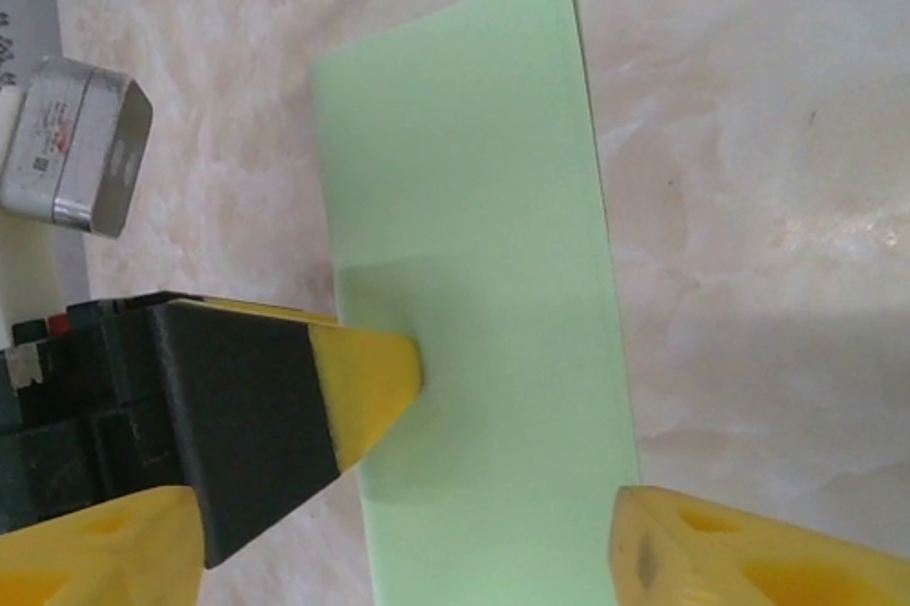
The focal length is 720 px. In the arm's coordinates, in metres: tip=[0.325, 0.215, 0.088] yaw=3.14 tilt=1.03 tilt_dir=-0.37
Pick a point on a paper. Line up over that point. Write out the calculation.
Paper: at (485, 264)
Spot straight below the gripper: (747, 406)
Gap right in the picture ≈ -0.076 m
Gap up in the picture ≈ 0.018 m
Picture right, in the arm's axes = (cos(yaw), sin(yaw)) = (cos(3.14), sin(3.14)) = (-1.000, 0.002)
Picture up, in the arm's axes = (-sin(yaw), cos(yaw)) = (-0.002, -1.000)
Move = gap right · picture right + gap up · picture up = -0.076 · (-1.000, 0.002) + 0.018 · (-0.002, -1.000) = (0.076, -0.018) m
New position = tip + move = (0.325, 0.215) + (0.076, -0.018) = (0.401, 0.197) m
Length of the move = √(0.076² + (-0.018)²) = 0.078 m
Lined up already (within 0.02 m)? 0.078 ≥ 0.02, so no
